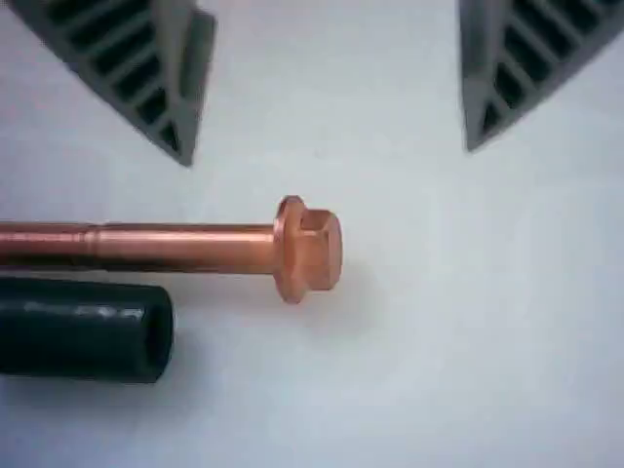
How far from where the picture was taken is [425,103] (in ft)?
0.588

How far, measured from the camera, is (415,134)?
18.1 cm

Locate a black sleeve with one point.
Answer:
[83, 331]

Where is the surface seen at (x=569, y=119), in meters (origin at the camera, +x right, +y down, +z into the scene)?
(0.105, -0.047, 0.180)

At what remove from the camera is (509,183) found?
0.181 m

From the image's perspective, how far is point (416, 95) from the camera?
0.178m

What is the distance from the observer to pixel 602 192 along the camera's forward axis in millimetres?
179

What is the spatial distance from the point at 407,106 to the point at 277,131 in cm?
5.4

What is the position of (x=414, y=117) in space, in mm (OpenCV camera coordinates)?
(42, -47, 180)

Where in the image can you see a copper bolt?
(196,247)

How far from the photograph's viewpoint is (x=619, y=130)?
18.0 cm

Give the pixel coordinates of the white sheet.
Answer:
(468, 341)

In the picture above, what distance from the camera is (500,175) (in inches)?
7.13

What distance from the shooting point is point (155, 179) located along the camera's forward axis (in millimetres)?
184
